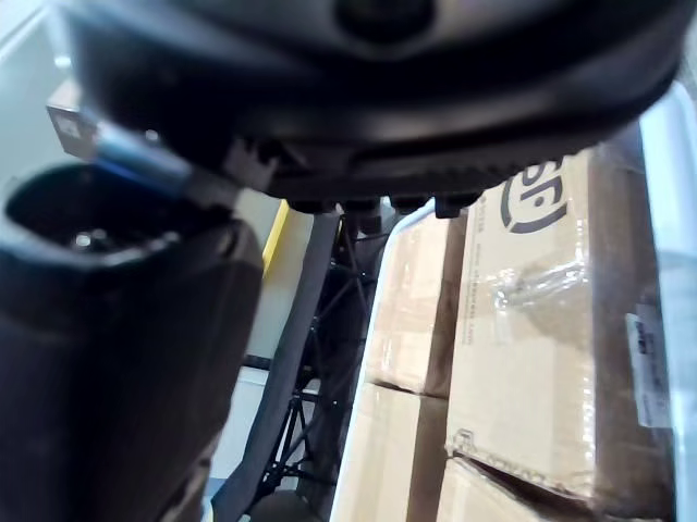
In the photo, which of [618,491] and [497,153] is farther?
[618,491]

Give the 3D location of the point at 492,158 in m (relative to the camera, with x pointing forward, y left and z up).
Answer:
(0.059, -0.024, 0.019)

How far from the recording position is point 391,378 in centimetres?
36.9

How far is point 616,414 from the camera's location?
7.04 inches

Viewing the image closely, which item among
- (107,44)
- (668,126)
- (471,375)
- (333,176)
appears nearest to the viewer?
(107,44)

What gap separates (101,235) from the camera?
0.044m

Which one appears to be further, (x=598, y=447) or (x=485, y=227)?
(x=485, y=227)

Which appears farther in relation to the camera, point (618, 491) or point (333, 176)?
point (618, 491)

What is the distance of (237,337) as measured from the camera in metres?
0.060

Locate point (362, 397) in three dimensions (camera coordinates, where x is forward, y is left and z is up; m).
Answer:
(0.407, -0.008, -0.162)

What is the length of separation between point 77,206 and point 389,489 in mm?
352

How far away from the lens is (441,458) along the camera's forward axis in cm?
30.2

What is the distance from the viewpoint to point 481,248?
0.316 m

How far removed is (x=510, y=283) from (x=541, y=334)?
0.052 m

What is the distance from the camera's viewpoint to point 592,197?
23.1cm

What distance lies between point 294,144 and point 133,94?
0.95 inches

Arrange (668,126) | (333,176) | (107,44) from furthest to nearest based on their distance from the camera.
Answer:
(668,126) → (333,176) → (107,44)

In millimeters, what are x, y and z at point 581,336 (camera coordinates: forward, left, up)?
(205, -140, -44)

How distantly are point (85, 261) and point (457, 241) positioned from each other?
1.169 feet

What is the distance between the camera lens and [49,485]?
0.040 metres

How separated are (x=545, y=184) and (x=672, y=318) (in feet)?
0.442

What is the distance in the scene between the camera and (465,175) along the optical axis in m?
0.065

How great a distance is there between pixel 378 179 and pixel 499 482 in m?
0.252
